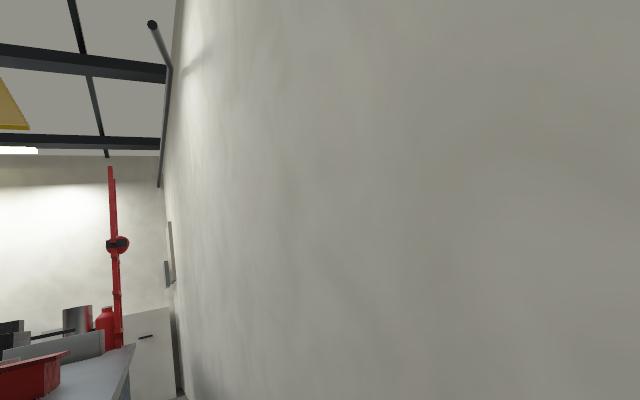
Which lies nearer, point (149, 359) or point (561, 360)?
point (561, 360)

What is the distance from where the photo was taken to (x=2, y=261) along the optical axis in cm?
466.6

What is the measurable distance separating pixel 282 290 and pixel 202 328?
83.54 inches

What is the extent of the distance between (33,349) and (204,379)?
140.7cm

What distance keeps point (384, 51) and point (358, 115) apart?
0.463ft

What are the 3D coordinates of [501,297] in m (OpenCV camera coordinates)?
(0.258, 0.139, 0.464)

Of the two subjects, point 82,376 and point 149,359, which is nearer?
point 82,376

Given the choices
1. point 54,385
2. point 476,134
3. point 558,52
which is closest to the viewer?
point 558,52

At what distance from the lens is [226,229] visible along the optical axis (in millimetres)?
1896

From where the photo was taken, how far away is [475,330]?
0.503m

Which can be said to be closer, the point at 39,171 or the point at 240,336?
the point at 240,336

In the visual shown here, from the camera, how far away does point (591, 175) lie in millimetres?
364

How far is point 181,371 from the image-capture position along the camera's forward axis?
5040 millimetres

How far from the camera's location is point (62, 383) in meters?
1.637

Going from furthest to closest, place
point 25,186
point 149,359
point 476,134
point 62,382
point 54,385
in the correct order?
1. point 25,186
2. point 149,359
3. point 62,382
4. point 54,385
5. point 476,134

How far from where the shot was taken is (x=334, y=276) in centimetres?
86.3

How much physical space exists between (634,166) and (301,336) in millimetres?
959

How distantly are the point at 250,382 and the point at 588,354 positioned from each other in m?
1.606

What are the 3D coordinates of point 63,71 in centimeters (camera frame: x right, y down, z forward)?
(-267.1, -133.8, 339.4)

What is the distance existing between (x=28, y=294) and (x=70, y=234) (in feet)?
3.165

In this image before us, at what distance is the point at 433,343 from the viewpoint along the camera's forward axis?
0.579 meters

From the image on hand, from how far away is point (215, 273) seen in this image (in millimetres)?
2256

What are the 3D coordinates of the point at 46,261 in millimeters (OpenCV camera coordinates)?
(-4102, 922, 4889)
